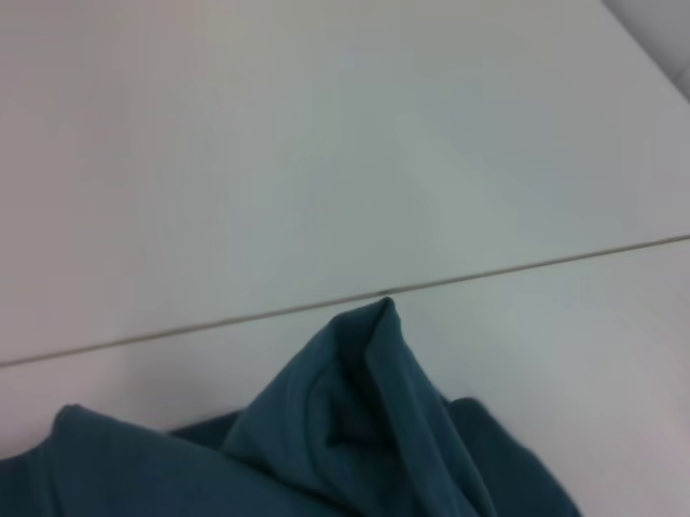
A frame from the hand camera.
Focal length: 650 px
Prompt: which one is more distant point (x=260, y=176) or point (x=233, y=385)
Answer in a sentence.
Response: Between point (x=260, y=176) and point (x=233, y=385), the greater distance from the camera belongs to point (x=260, y=176).

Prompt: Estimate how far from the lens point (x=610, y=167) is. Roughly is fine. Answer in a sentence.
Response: The distance from the camera to point (x=610, y=167) is 588 mm.

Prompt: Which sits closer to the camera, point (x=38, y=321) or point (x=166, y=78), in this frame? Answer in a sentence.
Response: Looking at point (x=38, y=321) and point (x=166, y=78), the camera sits closer to point (x=38, y=321).

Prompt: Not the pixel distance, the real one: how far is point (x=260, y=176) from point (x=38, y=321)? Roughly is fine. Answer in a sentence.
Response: The actual distance between point (x=260, y=176) and point (x=38, y=321) is close to 175 mm.

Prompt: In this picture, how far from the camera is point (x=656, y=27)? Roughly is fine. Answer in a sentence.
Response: Measured from the camera, point (x=656, y=27) is 734 mm away.

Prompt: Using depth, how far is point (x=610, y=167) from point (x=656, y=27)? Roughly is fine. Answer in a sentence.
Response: The straight-line distance between point (x=610, y=167) and point (x=656, y=27) is 253 mm.

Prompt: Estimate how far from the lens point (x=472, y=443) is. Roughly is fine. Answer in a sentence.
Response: Point (x=472, y=443) lies at roughly 366 mm from the camera.

